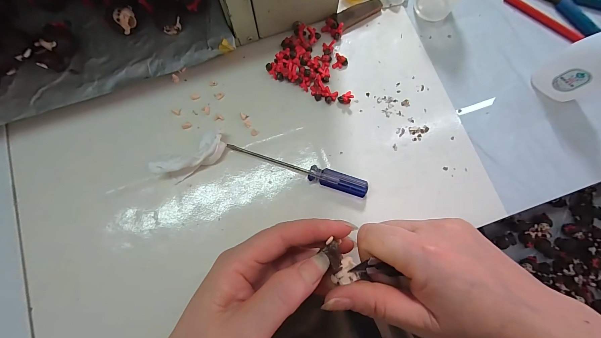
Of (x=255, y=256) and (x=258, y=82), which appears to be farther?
(x=258, y=82)

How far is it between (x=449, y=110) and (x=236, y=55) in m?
0.211

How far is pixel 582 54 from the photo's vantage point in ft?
0.704

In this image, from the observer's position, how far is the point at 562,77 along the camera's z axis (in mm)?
230

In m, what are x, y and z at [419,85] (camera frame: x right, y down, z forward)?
(0.113, -0.080, 0.255)

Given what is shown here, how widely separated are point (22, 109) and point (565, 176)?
1.591ft

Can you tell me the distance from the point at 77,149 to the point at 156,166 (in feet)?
0.271

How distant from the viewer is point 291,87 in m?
0.256

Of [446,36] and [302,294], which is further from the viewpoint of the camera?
[446,36]

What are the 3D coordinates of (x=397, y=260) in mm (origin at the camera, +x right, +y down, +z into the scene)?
(58, 54, 159)

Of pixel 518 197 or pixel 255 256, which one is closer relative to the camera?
pixel 255 256

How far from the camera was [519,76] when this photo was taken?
0.255 meters

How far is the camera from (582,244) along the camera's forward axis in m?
0.491

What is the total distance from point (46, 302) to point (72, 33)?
23.5cm

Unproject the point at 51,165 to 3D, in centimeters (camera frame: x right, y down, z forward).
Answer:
(-22.2, -0.3, 23.8)

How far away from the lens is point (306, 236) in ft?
0.558

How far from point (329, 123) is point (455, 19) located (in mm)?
168

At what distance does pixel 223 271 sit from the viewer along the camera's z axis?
164 mm

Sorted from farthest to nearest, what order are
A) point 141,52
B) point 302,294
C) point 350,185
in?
point 141,52
point 350,185
point 302,294

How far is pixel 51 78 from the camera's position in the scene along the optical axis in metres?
0.242

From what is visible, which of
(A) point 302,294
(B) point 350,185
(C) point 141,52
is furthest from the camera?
(C) point 141,52

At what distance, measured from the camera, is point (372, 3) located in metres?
0.265

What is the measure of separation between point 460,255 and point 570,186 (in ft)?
0.564
